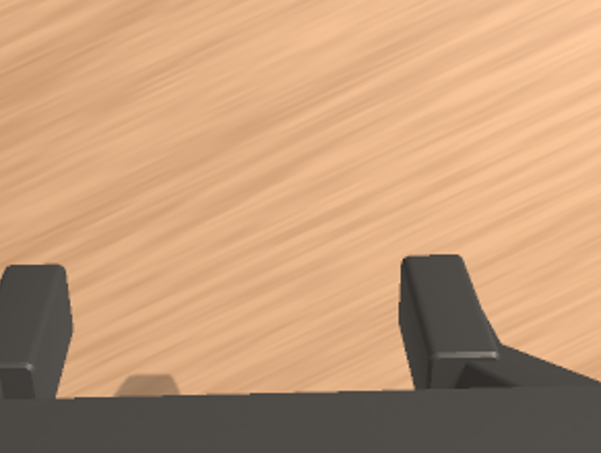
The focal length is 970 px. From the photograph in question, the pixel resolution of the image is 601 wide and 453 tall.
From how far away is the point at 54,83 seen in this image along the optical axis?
196mm

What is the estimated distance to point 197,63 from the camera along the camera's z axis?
0.198 meters

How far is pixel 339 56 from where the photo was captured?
201 mm

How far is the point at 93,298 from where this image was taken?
0.660 ft

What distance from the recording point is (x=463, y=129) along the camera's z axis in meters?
0.206

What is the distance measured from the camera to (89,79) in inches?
7.74
